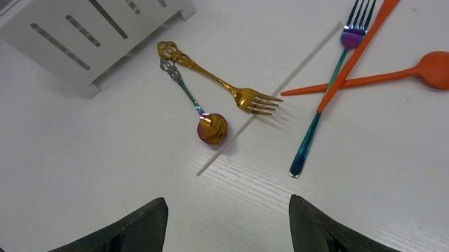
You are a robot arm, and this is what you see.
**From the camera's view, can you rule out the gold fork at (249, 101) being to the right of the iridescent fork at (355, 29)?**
Yes

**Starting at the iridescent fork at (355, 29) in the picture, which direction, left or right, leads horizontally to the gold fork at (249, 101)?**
Left

